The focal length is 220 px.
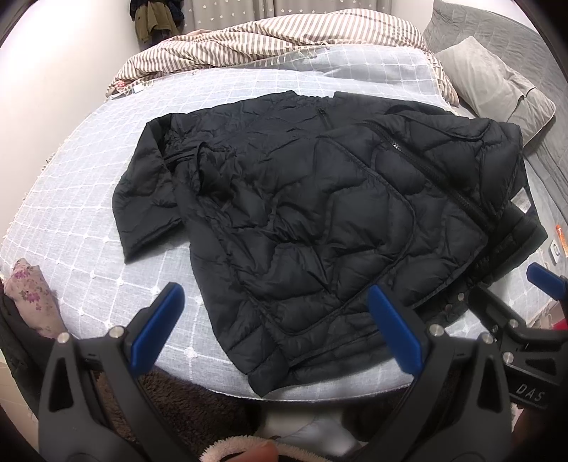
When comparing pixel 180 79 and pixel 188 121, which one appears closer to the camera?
pixel 188 121

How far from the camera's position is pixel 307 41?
574 mm

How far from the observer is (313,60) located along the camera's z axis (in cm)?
60.4

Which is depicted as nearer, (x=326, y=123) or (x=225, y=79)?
(x=326, y=123)

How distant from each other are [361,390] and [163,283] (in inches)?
10.08

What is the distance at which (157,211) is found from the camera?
26.8 cm

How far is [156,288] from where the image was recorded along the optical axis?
23.4cm

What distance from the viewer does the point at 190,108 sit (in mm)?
491

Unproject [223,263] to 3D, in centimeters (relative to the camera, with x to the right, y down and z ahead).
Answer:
(-4.8, 3.4, 19.9)

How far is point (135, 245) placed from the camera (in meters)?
0.250

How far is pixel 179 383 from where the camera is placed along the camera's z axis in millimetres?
171

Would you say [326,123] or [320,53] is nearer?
[326,123]

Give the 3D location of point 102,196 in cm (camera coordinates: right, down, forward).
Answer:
(-33.4, -5.9, 32.2)

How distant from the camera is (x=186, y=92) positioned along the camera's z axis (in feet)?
1.865

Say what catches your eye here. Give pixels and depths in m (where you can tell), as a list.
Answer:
- striped duvet [270,43]: 0.599 m
- black quilted puffer jacket [319,213]
- floral cloth [30,288]
- pale grid-patterned cover [71,220]

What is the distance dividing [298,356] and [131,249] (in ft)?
0.801

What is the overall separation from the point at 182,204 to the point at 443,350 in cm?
26.8

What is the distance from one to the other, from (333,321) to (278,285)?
0.062 metres
